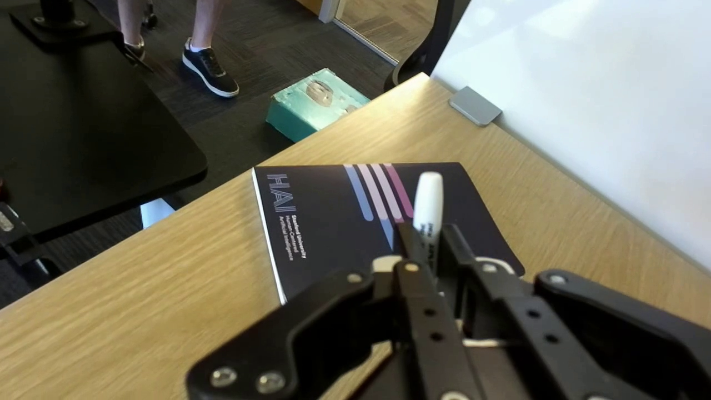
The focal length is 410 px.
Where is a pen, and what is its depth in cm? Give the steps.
Position in the image: (428, 195)
Edges: (412, 220), (441, 222)
Size in the image = √((441 − 412)² + (222 − 220)²) = 29 px
Physical size ≈ 1.1 cm
Depth = focal length × physical size ÷ size in the image = 410 × 1.1 ÷ 29 = 15.6 cm
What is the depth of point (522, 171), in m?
0.461
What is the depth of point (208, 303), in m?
0.261
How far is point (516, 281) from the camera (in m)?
0.122
